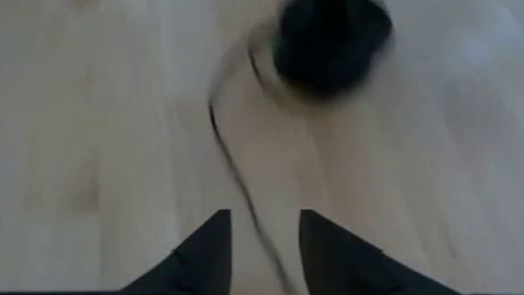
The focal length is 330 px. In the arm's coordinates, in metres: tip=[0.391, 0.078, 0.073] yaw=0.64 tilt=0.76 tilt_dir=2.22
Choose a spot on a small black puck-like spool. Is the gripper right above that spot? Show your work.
Small black puck-like spool: pixel (335, 24)
Spot straight below the gripper: (256, 255)
Error right in the picture ≈ 0.050 m
Error up in the picture ≈ 0.132 m
Picture right, in the arm's axes = (cos(yaw), sin(yaw)) = (cos(0.64), sin(0.64)) = (0.802, 0.597)
Picture up, in the arm's axes = (-sin(yaw), cos(yaw)) = (-0.597, 0.802)
Move = error right · picture right + error up · picture up = 0.050 · (0.802, 0.597) + 0.132 · (-0.597, 0.802) = (-0.039, 0.136) m
Target = tip + move = (0.391, 0.078) + (-0.039, 0.136) = (0.352, 0.214) m
Distance to move = √((-0.039)² + 0.136²) = 0.141 m
Lined up (within 0.02 m)? 0.141 ≥ 0.02, so no
